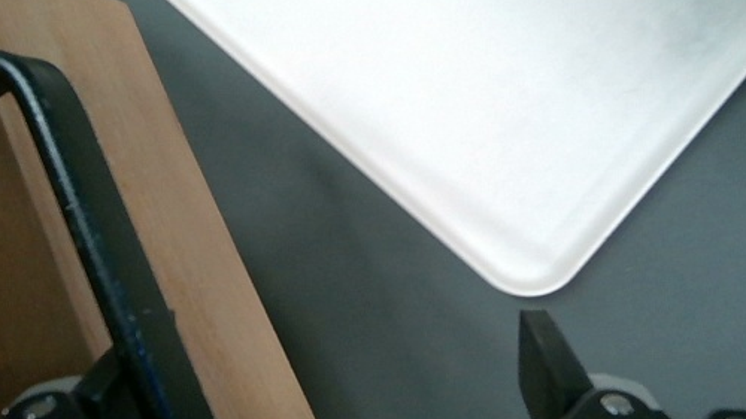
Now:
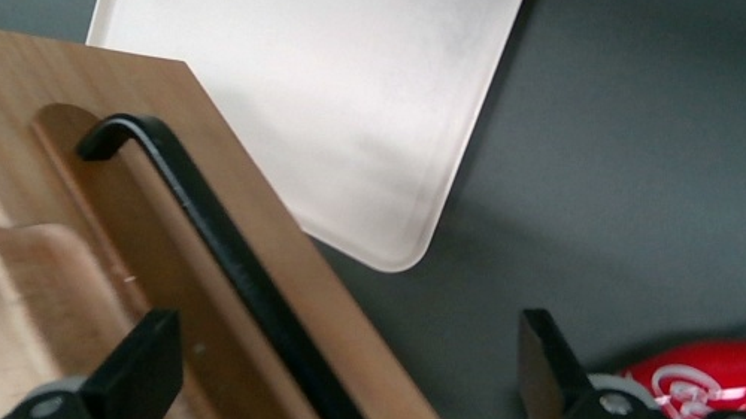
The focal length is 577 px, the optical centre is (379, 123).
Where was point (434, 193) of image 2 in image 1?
[594, 216]
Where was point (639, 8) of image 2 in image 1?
out of view
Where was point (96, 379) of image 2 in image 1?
on the gripper
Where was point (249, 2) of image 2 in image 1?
out of view
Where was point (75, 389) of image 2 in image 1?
on the gripper
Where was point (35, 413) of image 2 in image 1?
on the gripper
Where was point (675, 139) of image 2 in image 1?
out of view
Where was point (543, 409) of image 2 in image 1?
on the gripper
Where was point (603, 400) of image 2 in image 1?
on the gripper
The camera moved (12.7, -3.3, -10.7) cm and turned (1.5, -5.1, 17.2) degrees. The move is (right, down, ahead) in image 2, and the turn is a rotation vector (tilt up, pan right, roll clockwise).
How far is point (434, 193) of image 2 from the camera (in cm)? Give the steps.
In image 1: (594, 216)
Lens distortion: small
Without the rotation = (594, 216) rotated by (-1.5, 5.1, -17.2) degrees = (676, 157)
Shift in x = 676 - 434 = 242 px
Pixels from centre = 676 - 379 = 297 px
Depth = (focal length * move right - pixels from centre * move ahead) / shift = (577 * 12.7 - 297 * (-10.7)) / 242 = (7327.9 - (-3177.9)) / 242 = 10505.8 / 242 = 43.4 cm
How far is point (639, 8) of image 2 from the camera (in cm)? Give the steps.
In image 1: out of view, so can't triangulate
Depth by eye ~ 38.1 cm
